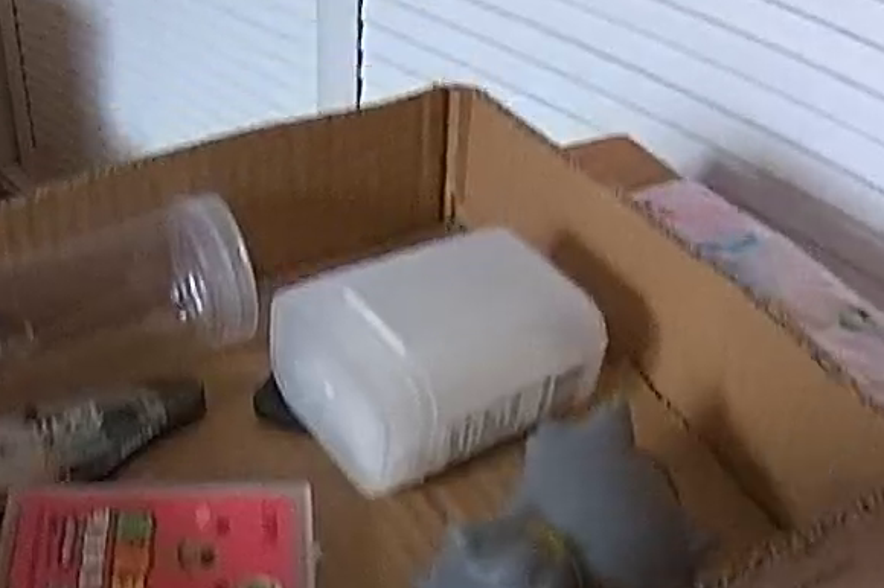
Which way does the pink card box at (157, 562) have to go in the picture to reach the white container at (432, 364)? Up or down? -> Up.
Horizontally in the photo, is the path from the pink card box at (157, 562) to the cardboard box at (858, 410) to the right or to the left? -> Right.
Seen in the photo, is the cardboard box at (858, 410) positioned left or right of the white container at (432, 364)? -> Right.
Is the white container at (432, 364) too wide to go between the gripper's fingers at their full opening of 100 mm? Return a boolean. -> False
